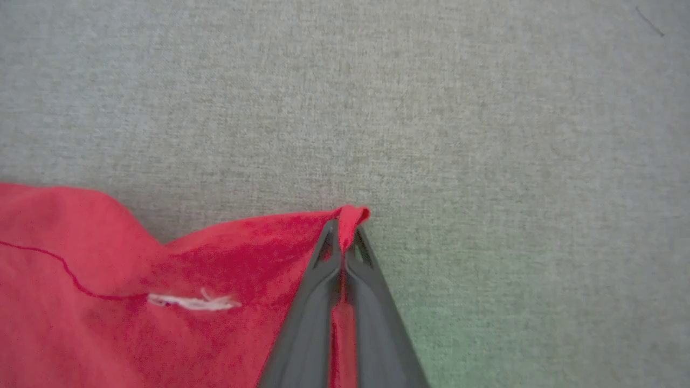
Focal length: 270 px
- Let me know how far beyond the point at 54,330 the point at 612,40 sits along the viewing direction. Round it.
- 4 cm
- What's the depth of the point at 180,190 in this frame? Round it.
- 10 cm
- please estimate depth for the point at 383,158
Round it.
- 11 cm
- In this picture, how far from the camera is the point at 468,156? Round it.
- 11 cm
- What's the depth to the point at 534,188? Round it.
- 11 cm
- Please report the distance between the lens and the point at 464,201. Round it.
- 11 cm
